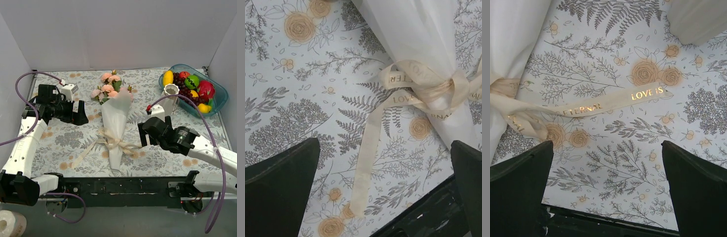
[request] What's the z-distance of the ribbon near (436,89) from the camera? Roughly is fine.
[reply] 13 inches
